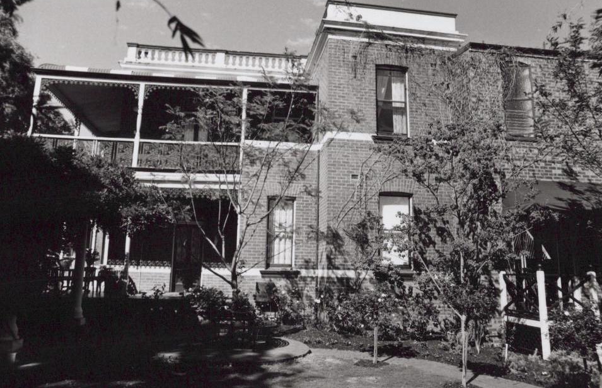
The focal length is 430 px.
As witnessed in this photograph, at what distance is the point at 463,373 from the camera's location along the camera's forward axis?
20.6 feet

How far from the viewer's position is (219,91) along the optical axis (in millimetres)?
10031

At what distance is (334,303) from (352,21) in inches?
298

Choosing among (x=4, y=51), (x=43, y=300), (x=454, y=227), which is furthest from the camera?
(x=454, y=227)

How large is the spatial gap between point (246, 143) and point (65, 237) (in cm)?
441

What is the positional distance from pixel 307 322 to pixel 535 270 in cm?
538

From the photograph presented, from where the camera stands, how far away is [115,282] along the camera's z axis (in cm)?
1192

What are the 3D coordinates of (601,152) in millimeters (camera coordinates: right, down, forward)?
(6018, -829, 8639)

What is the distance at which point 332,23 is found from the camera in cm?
1156

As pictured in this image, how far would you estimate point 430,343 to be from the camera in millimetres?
9509

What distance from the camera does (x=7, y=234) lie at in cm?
660

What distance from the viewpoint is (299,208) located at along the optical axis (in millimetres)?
11975

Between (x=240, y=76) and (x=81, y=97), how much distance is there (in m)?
5.48

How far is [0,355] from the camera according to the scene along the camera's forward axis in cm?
614

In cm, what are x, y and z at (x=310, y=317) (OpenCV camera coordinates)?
(24, 315, 1088)

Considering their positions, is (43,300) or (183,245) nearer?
(43,300)

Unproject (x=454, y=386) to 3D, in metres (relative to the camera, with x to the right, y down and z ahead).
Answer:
(2.22, 2.78, 6.23)

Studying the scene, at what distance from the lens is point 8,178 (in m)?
6.53

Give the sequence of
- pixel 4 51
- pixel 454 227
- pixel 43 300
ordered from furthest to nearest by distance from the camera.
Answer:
pixel 454 227, pixel 43 300, pixel 4 51

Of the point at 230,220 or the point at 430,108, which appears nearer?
the point at 430,108

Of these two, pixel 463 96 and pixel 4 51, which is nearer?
pixel 4 51

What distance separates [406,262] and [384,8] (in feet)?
23.5

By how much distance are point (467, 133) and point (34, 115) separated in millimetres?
7277
